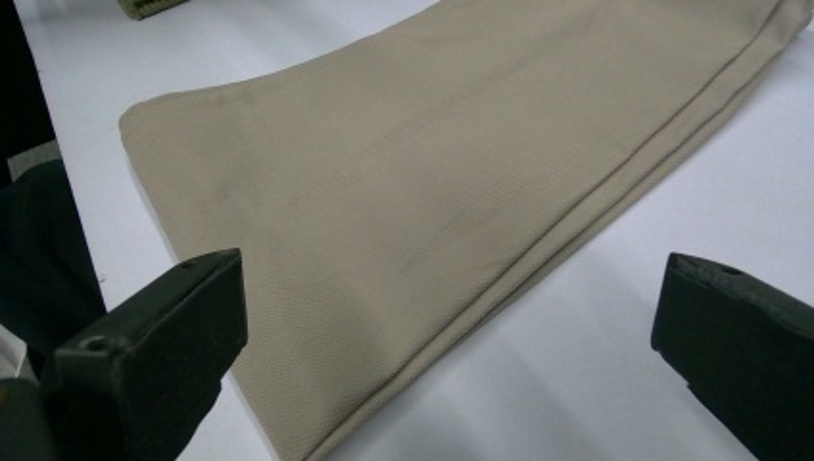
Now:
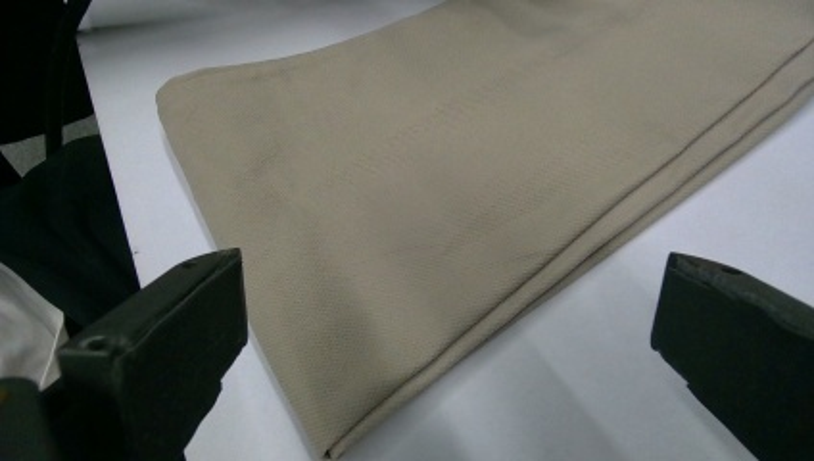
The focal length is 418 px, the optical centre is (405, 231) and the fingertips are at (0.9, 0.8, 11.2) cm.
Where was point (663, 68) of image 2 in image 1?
[610, 79]
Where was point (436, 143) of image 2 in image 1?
[398, 159]
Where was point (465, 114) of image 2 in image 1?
[425, 129]
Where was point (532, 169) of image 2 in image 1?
[489, 182]
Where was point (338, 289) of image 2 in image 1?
[306, 305]
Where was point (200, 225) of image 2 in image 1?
[167, 250]
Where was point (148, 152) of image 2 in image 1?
[113, 178]
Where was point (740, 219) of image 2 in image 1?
[684, 220]
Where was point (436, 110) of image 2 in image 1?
[397, 127]
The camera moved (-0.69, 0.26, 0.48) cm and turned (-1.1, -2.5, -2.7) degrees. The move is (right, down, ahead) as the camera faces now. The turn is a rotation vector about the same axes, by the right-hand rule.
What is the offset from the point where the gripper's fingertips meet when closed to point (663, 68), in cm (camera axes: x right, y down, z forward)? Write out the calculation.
Match in image 1: (610, 79)
Lens distortion: small
Corrected for the turn = (610, 79) rotated by (1.1, 2.5, 2.7) degrees = (642, 77)
Parallax in x = 642 − 663 = -21 px
Pixels from centre = 642 − 405 = 237 px
Depth = (focal length × move right − pixels from centre × move ahead) ÷ parallax = (418 × (-0.69) − 237 × 0.48) ÷ (-21) = (-288.42 − 113.76) ÷ (-21) = -402.18 ÷ (-21) = 19.2 cm
Right of the camera ≈ 12.0 cm
Down from the camera ≈ -7.6 cm
Offset = (right, down, depth) − fingertips = (12.0, -7.6, 19.2) − (0.9, 0.8, 11.2) = (11.1, -8.4, 8.0) cm
Would closing now pinch that exact spot? no
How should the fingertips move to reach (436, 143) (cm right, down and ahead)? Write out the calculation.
Match in image 1: (398, 159)
Lens distortion: small
Corrected for the turn = (398, 159) rotated by (1.1, 2.5, 2.7) degrees = (420, 151)
Parallax in x = 420 − 436 = -16 px
Pixels from centre = 420 − 405 = 15 px
Depth = (focal length × move right − pixels from centre × move ahead) ÷ parallax = (418 × (-0.69) − 15 × 0.48) ÷ (-16) = (-288.42 − 7.2) ÷ (-16) = -295.62 ÷ (-16) = 18.5 cm
Right of the camera = (x − centre x) × depth ÷ focal length = (436 − 405) × 18.5 ÷ 418 = 1.4 cm
Down from the camera = (y − centre y) × depth ÷ focal length = (143 − 231) × 18.5 ÷ 418 = -3.9 cm
Offset = (right, down, depth) − fingertips = (1.4, -3.9, 18.5) − (0.9, 0.8, 11.2) = (0.5, -4.7, 7.3) cm
Would closing now pinch that exact spot? no
